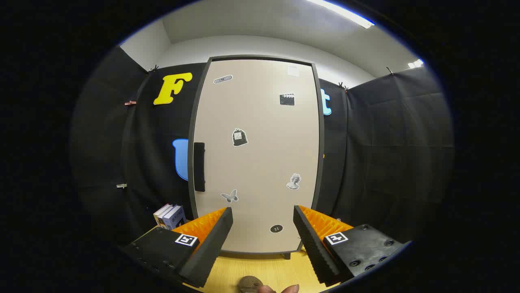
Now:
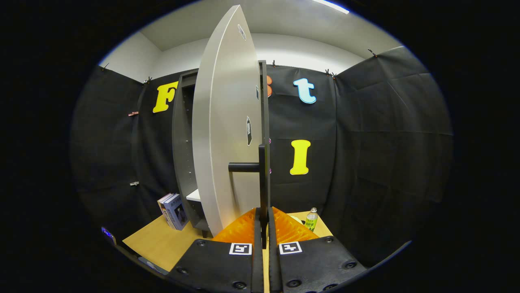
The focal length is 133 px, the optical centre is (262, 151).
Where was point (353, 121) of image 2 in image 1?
[364, 136]
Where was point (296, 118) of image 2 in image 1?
hidden
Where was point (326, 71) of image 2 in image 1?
[340, 83]
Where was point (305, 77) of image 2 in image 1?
[322, 88]
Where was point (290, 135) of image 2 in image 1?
hidden
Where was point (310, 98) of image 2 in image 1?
[327, 109]
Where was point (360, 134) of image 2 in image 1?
[370, 148]
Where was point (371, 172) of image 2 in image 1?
[380, 184]
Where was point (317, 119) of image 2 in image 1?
[331, 131]
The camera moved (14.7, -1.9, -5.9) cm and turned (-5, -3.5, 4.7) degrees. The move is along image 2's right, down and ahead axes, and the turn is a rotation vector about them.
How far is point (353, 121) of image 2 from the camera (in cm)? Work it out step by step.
In image 1: (364, 136)
Lens distortion: too large to triangulate
Depth by eye ~ 79.2 cm
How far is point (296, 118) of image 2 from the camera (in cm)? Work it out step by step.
In image 1: hidden, so can't triangulate
Depth by eye ~ 94.1 cm
